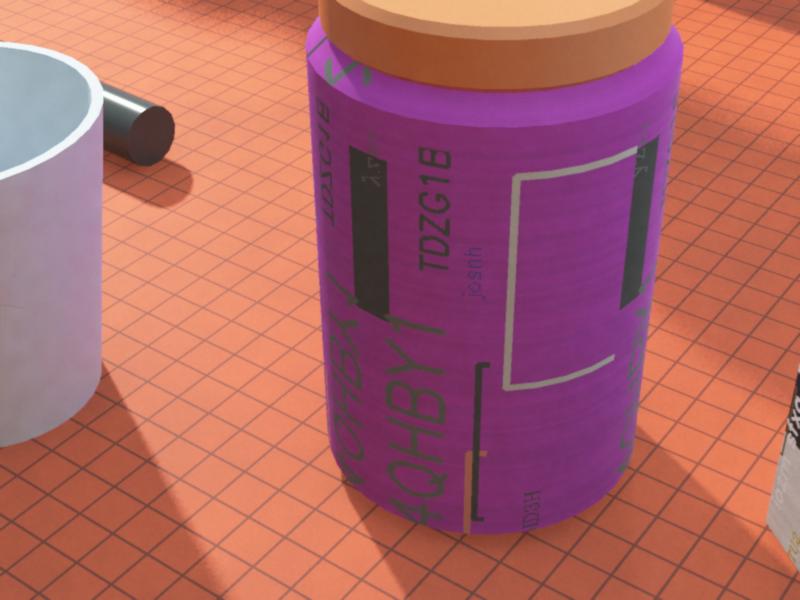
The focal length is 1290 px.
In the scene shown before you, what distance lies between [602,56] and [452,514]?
12.9cm

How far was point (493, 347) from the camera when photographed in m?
0.302

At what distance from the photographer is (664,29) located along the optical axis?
0.283 m

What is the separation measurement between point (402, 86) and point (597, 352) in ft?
0.277

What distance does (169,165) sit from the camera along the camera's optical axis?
1.679 feet

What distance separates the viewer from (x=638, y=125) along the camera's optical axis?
11.08 inches

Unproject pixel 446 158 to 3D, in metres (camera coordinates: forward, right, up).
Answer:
(0.275, 0.010, 0.030)

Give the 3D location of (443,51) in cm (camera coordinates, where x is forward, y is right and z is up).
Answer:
(26.5, 0.9, 5.1)

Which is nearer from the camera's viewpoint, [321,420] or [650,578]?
[650,578]

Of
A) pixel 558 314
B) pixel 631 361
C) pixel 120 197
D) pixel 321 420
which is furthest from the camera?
pixel 120 197

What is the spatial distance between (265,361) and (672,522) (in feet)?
0.450

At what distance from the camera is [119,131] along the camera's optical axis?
49.6 cm

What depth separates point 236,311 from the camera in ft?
1.414

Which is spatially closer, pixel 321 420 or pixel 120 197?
pixel 321 420

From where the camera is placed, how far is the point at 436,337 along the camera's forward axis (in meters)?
0.304

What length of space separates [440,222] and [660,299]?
0.557 feet

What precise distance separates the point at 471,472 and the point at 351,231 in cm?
7.1

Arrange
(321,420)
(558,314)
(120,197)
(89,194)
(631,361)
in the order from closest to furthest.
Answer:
(558,314)
(631,361)
(89,194)
(321,420)
(120,197)

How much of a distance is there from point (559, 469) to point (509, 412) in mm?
27

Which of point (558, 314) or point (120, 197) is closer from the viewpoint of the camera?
point (558, 314)

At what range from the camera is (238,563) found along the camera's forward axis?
33.9 centimetres

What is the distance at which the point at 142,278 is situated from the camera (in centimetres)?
44.7

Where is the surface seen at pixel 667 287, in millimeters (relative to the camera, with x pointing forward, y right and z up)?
(440, 91, 4)
